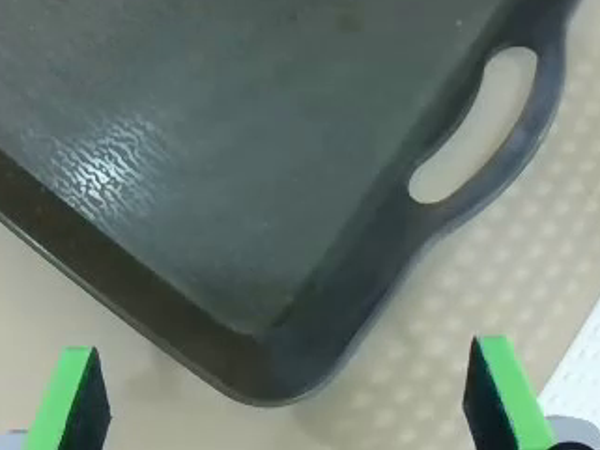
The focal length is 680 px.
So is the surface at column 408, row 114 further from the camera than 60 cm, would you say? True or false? false
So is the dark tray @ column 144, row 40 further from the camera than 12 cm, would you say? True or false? true
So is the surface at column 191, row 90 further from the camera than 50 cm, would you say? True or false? false
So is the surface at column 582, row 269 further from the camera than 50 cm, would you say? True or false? false
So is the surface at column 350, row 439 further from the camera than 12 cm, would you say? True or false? true
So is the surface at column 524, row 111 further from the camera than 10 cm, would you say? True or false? true
